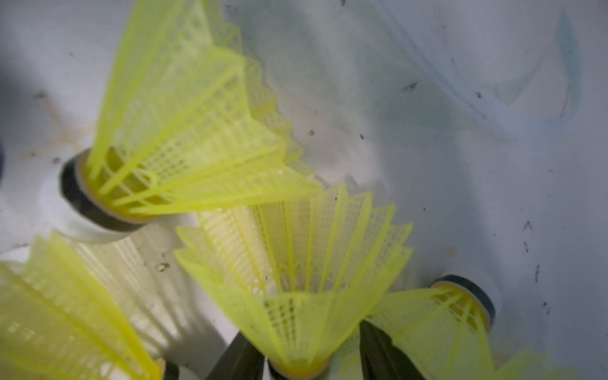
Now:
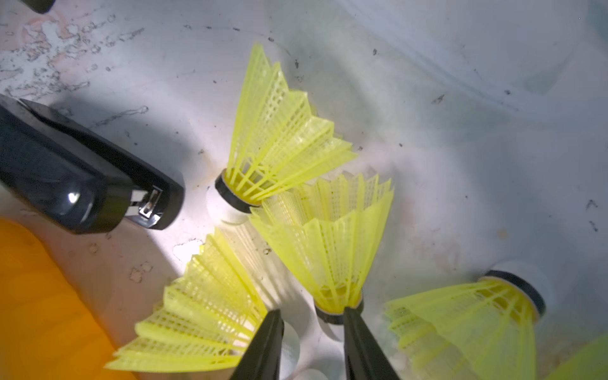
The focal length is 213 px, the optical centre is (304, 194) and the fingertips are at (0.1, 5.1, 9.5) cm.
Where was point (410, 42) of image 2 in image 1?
[389, 4]
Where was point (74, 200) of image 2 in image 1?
out of view
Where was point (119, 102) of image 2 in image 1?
out of view
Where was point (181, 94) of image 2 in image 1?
out of view
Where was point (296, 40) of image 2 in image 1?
out of view
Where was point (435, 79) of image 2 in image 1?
[409, 59]
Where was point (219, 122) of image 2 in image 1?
[83, 50]
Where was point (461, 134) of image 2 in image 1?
[426, 133]
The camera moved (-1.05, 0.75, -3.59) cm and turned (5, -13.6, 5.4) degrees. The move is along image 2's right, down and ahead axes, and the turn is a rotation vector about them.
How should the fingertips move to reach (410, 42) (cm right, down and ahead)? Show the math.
In image 1: (389, 4)
Lens distortion: small
Corrected for the turn = (389, 4) rotated by (-5, 13.6, -5.4) degrees = (426, 6)
Parallax in y = 6 − 42 = -36 px
Pixels from centre = 6 − 194 = -188 px
Depth = (focal length × move down − pixels from centre × move ahead) / parallax = (213 × 0.75 − (-188) × (-3.59)) / (-36) = (159.75 − 674.92) / (-36) = -515.17 / (-36) = 14.3 cm
Right of the camera ≈ 7.1 cm
Down from the camera ≈ -9.5 cm
From the fingertips = (right, down, depth) − fingertips = (7.1, -9.5, 14.3) − (0.1, 5.1, 9.5) = (7.0, -14.6, 4.8) cm
Would the fingertips close on that exact spot? no
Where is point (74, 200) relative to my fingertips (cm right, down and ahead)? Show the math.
In image 1: out of view, so can't triangulate
Depth ≈ 8.9 cm
Right of the camera = (x − centre x) × depth / focal length = (74 − 304) × 8.9 / 213 = -9.6 cm
Down from the camera = (y − centre y) × depth / focal length = (200 − 194) × 8.9 / 213 = 0.3 cm
From the fingertips = (right, down, depth) − fingertips = (-9.6, 0.3, 8.9) − (0.1, 5.1, 9.5) = (-9.7, -4.8, -0.6) cm
Would the fingertips close on that exact spot? no
